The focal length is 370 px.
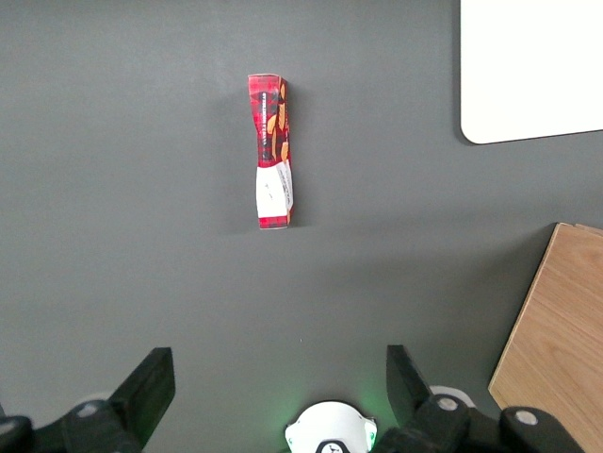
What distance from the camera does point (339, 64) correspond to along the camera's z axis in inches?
22.30

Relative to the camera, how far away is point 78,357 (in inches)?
28.31

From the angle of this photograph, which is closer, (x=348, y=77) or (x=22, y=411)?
(x=348, y=77)

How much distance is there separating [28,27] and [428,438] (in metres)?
0.74

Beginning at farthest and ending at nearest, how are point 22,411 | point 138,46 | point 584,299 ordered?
point 22,411 → point 138,46 → point 584,299

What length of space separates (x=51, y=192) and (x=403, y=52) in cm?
62.9

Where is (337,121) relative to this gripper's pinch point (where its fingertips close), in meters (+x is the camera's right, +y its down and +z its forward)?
(0.066, -0.230, 0.427)

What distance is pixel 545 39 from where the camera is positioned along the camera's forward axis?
21.70 inches

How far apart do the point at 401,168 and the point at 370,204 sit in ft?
0.26

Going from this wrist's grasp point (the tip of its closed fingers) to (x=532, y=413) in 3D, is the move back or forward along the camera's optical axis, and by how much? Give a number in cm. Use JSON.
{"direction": "back", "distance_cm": 6.9}

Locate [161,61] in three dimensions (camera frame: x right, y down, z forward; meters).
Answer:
(-0.223, -0.265, 0.569)

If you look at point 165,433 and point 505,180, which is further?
point 165,433

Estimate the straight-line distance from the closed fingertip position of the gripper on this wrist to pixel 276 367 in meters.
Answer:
0.60

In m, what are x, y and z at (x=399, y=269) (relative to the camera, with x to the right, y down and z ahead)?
(0.170, 0.068, 0.657)

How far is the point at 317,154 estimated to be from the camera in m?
0.60

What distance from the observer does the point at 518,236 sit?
0.64m

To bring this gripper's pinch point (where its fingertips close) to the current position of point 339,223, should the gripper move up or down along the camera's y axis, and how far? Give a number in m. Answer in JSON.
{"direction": "up", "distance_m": 0.067}

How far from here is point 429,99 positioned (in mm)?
578

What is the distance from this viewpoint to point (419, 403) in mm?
110

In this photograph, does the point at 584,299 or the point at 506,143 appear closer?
the point at 584,299

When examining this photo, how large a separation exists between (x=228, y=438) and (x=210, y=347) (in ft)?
0.73

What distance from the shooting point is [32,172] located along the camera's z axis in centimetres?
61.8

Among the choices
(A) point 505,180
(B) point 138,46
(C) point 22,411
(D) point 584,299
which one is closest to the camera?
(D) point 584,299

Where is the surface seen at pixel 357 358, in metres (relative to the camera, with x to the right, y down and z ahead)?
(0.104, 0.246, 0.709)

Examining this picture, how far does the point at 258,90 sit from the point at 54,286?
0.54m

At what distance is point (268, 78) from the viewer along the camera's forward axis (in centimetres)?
48.4

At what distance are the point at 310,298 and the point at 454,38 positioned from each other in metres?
0.49
